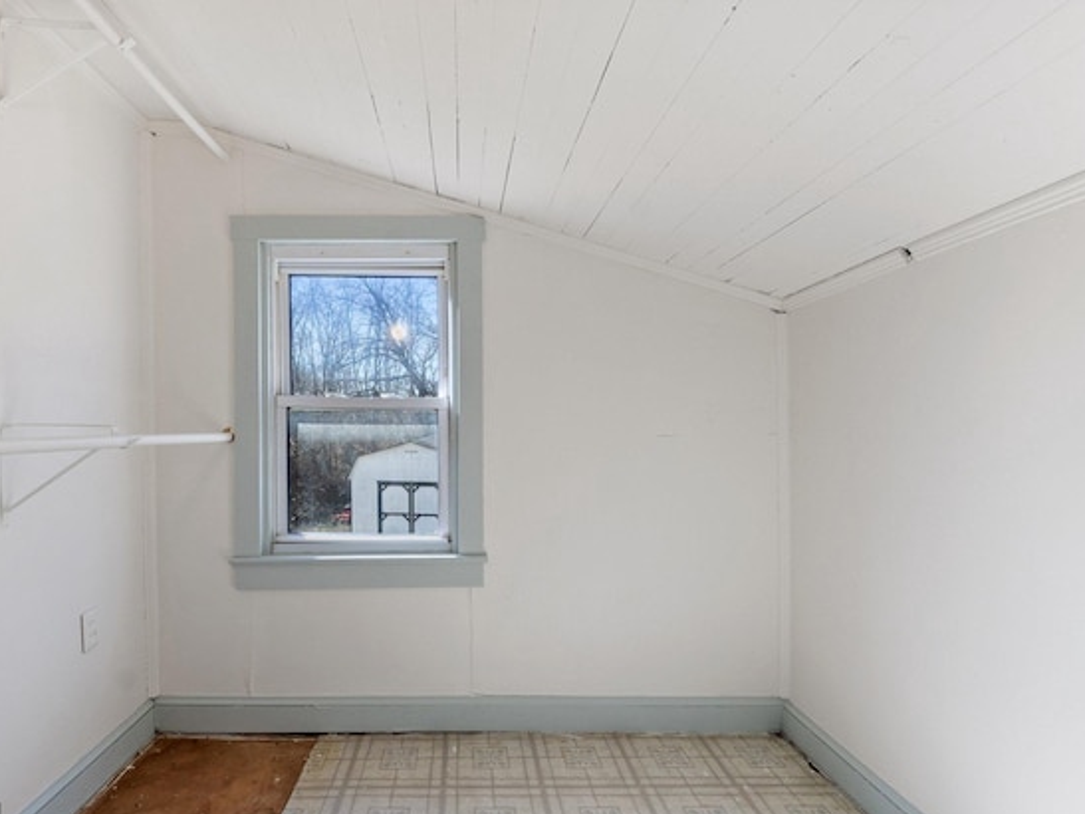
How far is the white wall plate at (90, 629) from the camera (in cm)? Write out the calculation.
Edge pixels: (87, 610), (90, 651)
Actual size ~ 12.8 cm
Size in pixels = sqrt((90 - 87)**2 + (651 - 610)**2) = 41 px
Focal length ~ 580 px
Depth = focal length * actual size / size in pixels = 580 * 12.8 / 41 = 181.1 cm
